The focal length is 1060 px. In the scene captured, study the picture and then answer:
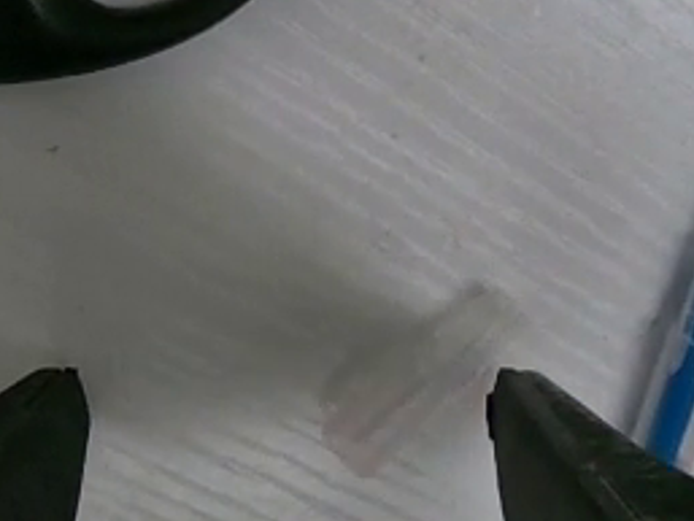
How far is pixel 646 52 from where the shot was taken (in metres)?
0.14

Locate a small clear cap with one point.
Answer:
(417,379)

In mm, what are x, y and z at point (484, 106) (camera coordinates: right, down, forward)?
(19, -21, 143)

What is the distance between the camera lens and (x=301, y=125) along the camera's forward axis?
0.14 metres

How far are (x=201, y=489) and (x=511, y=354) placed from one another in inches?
1.98

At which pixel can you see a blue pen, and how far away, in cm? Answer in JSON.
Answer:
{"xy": [687, 352], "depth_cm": 15.4}

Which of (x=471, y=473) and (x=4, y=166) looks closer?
(x=4, y=166)

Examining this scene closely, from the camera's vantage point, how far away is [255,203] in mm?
144

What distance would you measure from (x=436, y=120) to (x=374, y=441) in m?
0.05

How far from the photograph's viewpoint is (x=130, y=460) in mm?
155

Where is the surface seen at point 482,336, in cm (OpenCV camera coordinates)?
(2.0, 1.1, 15.4)

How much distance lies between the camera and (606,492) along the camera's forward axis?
9.6 cm

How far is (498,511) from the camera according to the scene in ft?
0.54

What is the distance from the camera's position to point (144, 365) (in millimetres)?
150

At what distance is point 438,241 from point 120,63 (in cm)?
5.0

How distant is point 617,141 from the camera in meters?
0.15

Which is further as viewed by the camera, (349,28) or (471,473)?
(471,473)

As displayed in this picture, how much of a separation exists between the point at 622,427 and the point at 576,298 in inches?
0.92
